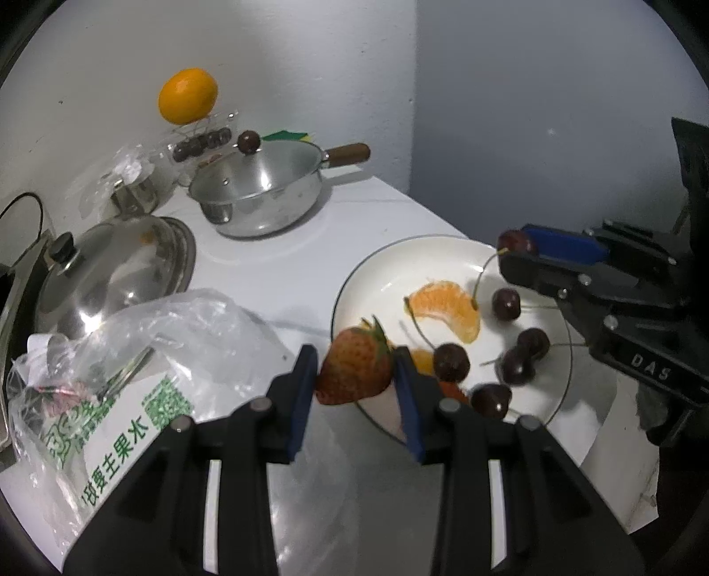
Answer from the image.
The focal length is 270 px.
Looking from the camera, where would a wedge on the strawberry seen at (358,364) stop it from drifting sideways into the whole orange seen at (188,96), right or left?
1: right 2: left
2
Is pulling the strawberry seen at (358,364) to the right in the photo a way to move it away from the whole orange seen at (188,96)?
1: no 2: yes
2
